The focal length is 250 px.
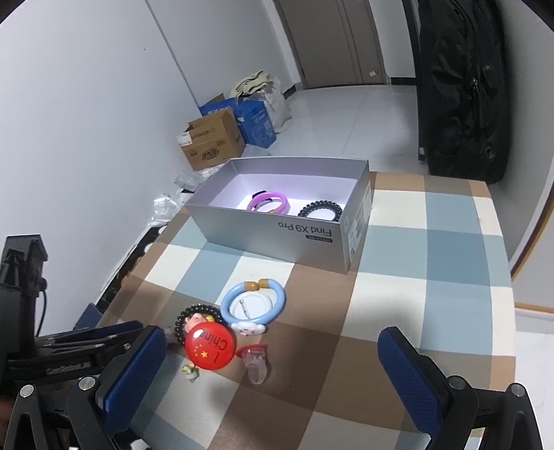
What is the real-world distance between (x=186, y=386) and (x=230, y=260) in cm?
14.4

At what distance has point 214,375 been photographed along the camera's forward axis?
0.591ft

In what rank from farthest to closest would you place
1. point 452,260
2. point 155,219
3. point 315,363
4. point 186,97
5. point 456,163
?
point 186,97
point 155,219
point 456,163
point 452,260
point 315,363

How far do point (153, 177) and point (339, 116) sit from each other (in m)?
1.216

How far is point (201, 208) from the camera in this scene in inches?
10.30

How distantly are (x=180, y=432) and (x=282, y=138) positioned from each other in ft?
5.091

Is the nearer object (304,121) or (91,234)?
(91,234)

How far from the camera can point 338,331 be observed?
0.595ft

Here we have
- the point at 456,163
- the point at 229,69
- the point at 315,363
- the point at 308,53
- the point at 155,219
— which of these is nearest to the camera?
the point at 315,363

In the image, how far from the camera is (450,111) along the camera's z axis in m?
0.324

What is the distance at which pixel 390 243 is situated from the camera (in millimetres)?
228

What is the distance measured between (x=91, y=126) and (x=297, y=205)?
3.266ft

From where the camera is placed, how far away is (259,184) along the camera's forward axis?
1.093 feet

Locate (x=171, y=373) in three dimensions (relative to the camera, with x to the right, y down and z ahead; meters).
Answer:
(-0.097, 0.133, 0.189)

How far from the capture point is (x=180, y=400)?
0.166 metres

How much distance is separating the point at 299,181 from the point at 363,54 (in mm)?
2326

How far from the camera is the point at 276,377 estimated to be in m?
0.167

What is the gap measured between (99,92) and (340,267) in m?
1.157

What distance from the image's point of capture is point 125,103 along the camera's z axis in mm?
903

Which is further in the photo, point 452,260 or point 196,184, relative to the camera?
point 196,184

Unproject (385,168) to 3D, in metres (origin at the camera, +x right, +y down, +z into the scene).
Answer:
(0.470, -0.254, 1.019)

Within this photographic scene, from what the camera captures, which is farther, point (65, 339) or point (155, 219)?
point (155, 219)

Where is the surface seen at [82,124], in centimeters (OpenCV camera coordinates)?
(-77.5, -43.8, 74.1)
